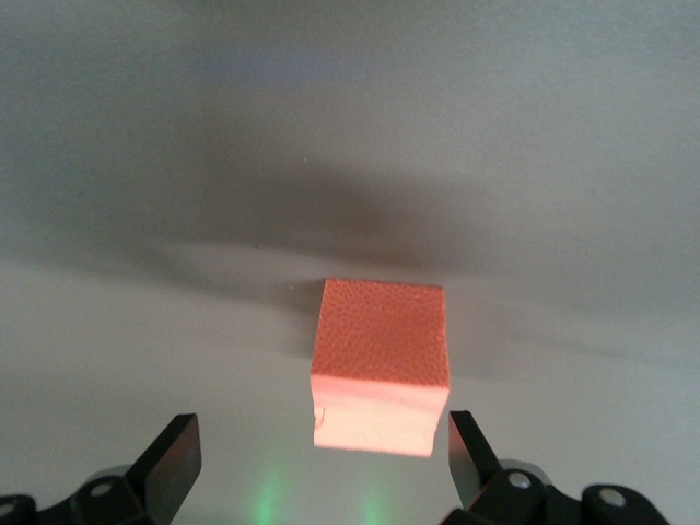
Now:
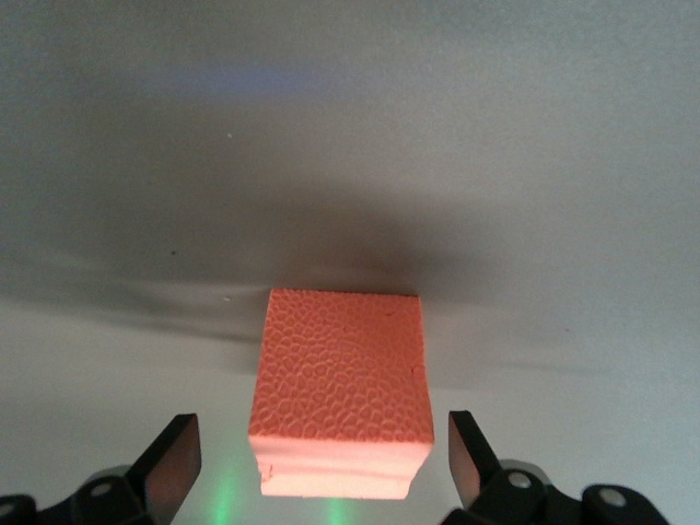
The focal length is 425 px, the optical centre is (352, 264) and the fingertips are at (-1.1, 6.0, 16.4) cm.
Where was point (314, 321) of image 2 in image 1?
[359, 301]
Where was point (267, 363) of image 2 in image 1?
[324, 328]
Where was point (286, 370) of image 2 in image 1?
[337, 333]
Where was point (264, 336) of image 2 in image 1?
[321, 310]
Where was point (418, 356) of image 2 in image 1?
[439, 328]
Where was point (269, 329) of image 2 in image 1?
[325, 306]
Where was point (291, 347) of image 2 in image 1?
[341, 318]
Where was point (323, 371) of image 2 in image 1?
[365, 335]
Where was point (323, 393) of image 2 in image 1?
[366, 350]
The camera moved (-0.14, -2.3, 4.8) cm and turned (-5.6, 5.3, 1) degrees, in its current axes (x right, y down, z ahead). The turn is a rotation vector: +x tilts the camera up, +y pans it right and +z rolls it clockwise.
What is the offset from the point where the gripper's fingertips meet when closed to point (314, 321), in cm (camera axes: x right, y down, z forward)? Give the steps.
Same point in image 1: (359, 301)
Lens distortion: small
Without the rotation = (359, 301) rotated by (5.6, -5.3, -1) degrees = (320, 260)
Shift in y = 260 - 321 = -61 px
Pixels from centre = 260 - 264 = -4 px
Depth = (focal length * move down - pixels from centre * move ahead) / shift = (425 * (-2.3) - (-4) * 4.8) / (-61) = (-977.5 - (-19.2)) / (-61) = -958.3 / (-61) = 15.7 cm
Right of the camera = (x - centre x) * depth / focal length = (314 - 352) * 15.7 / 425 = -1.4 cm
Down from the camera = (y - centre y) * depth / focal length = (321 - 264) * 15.7 / 425 = 2.1 cm
Offset = (right, down, depth) - fingertips = (-1.4, 2.1, 15.7) - (-1.1, 6.0, 16.4) = (-0.3, -3.9, -0.7) cm
Between the fingers? no
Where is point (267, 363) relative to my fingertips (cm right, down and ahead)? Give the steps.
Same point in image 1: (324, 328)
Lens distortion: small
Without the rotation = (324, 328) rotated by (5.6, -5.3, -1) degrees = (285, 287)
Shift in y = 287 - 363 = -76 px
Pixels from centre = 287 - 264 = 23 px
Depth = (focal length * move down - pixels from centre * move ahead) / shift = (425 * (-2.3) - 23 * 4.8) / (-76) = (-977.5 - 110.4) / (-76) = -1087.9 / (-76) = 14.3 cm
Right of the camera = (x - centre x) * depth / focal length = (267 - 352) * 14.3 / 425 = -2.9 cm
Down from the camera = (y - centre y) * depth / focal length = (363 - 264) * 14.3 / 425 = 3.3 cm
Offset = (right, down, depth) - fingertips = (-2.9, 3.3, 14.3) - (-1.1, 6.0, 16.4) = (-1.8, -2.7, -2.1) cm
Between the fingers? no
